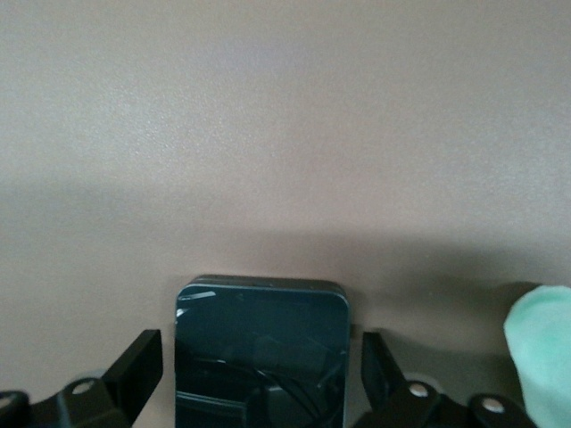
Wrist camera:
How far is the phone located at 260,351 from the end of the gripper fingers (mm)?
The distance separating the phone located at 260,351 from the fingertips is 26 millimeters.
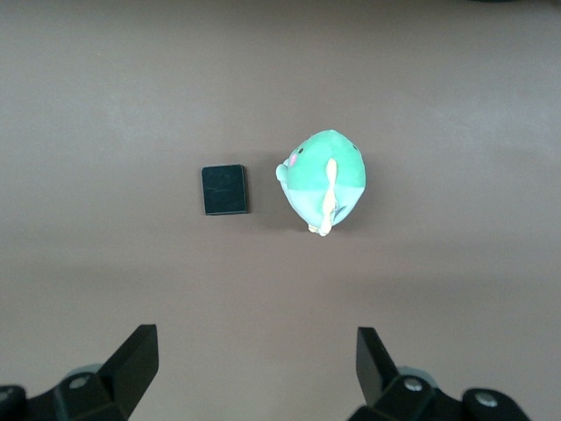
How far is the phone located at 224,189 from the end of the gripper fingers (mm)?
The distance separating the phone located at 224,189 from the fingertips is 437 millimeters.
